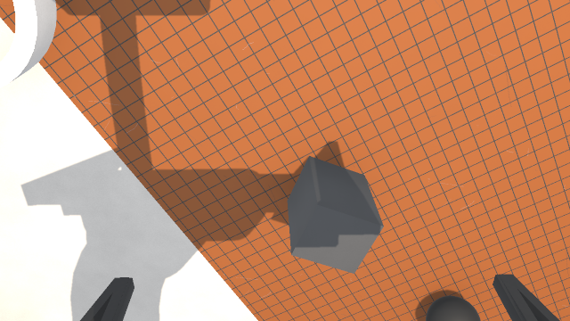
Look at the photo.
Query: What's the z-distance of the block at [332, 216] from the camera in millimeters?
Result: 250 mm
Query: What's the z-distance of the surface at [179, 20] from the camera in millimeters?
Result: 252 mm
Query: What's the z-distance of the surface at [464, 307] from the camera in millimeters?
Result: 335 mm
